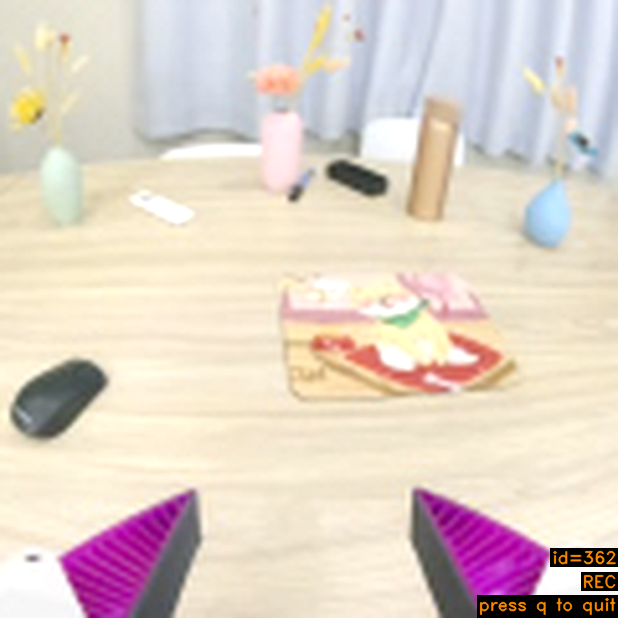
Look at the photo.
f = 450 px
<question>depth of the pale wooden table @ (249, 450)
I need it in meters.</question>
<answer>0.371</answer>
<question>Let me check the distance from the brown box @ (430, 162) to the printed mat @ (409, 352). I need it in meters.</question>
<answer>0.365</answer>
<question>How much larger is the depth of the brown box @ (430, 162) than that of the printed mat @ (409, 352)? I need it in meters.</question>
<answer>0.208</answer>
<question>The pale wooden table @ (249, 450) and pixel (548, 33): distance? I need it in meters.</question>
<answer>1.497</answer>
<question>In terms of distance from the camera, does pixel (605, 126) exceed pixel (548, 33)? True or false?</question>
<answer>true</answer>
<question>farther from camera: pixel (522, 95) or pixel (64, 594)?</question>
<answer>pixel (522, 95)</answer>
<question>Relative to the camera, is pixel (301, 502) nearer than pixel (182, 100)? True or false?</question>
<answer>true</answer>
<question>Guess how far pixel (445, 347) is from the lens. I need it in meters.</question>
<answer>0.492</answer>
